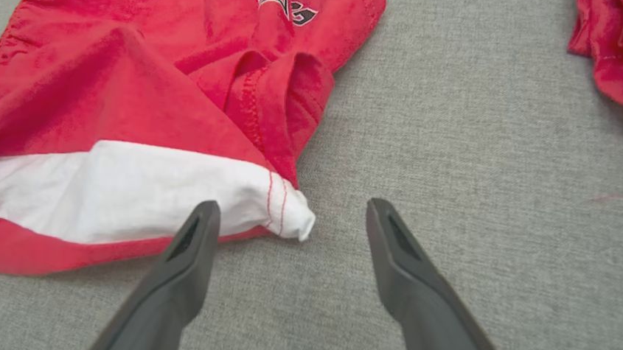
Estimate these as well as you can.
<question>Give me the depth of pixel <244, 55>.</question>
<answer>roughly 0.134 metres</answer>
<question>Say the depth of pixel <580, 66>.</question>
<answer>roughly 0.166 metres</answer>
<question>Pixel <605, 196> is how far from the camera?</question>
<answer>roughly 0.136 metres</answer>
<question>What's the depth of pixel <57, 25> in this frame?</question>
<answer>roughly 0.213 metres</answer>
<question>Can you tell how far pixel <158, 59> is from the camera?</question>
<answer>roughly 0.130 metres</answer>
